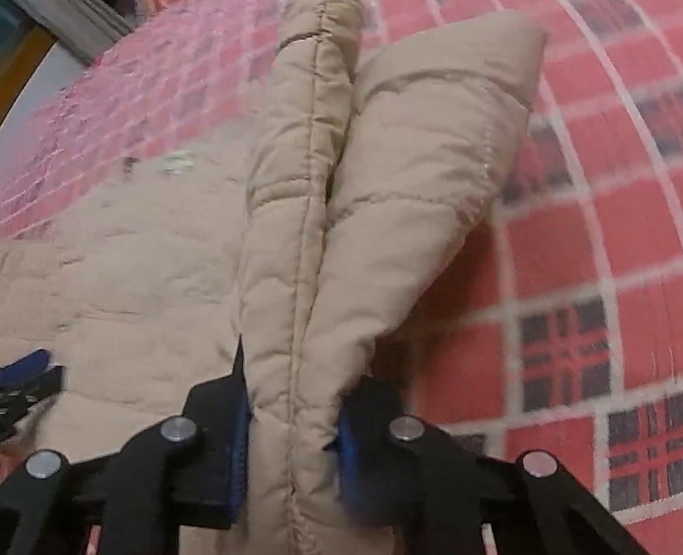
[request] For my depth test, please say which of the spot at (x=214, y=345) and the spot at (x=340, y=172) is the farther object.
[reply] The spot at (x=214, y=345)
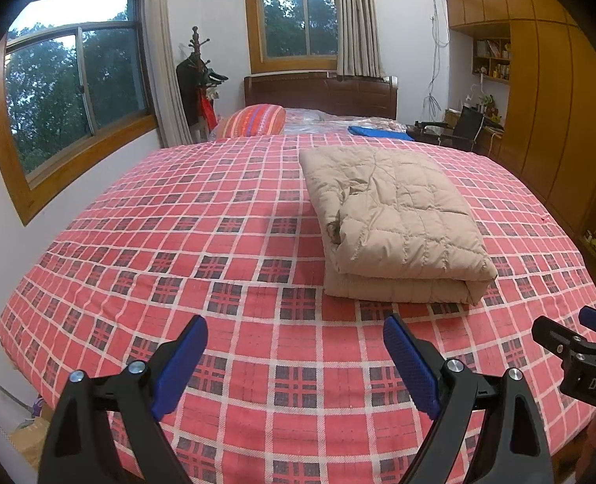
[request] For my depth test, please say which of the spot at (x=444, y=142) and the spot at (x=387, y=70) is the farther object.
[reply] The spot at (x=387, y=70)
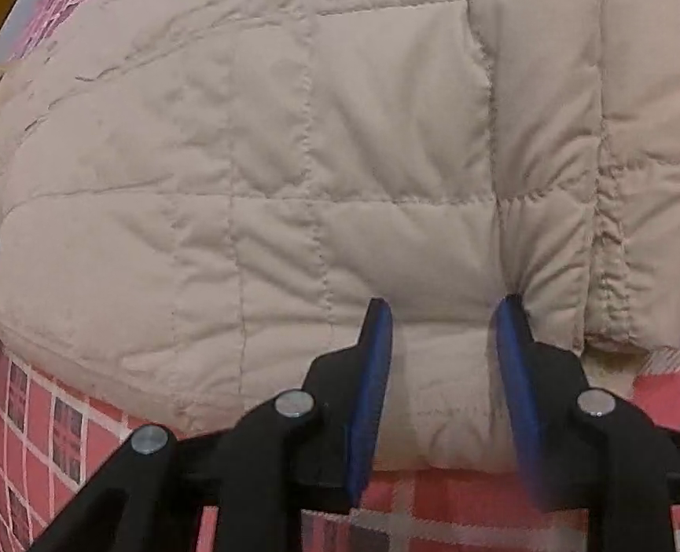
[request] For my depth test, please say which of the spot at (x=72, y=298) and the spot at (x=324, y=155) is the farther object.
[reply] The spot at (x=72, y=298)
